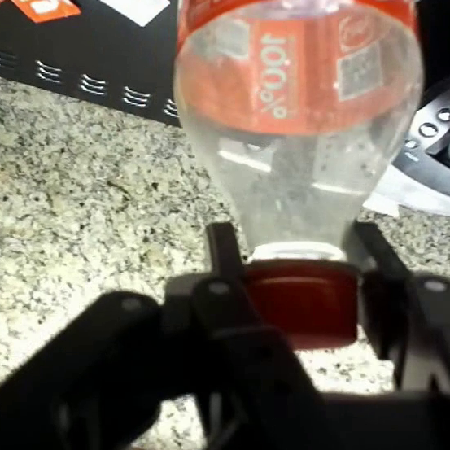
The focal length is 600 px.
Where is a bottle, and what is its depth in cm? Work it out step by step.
Pixel: (297, 43)
Endpoints: (174, 85), (421, 85)
Size in pixels = 421 - 174 = 247 px
Physical size ≈ 6.6 cm
Depth = focal length · physical size / size in pixels = 600 · 6.6 / 247 = 16.0 cm
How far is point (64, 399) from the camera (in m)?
0.09
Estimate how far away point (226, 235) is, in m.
0.16
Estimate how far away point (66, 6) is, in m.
0.45
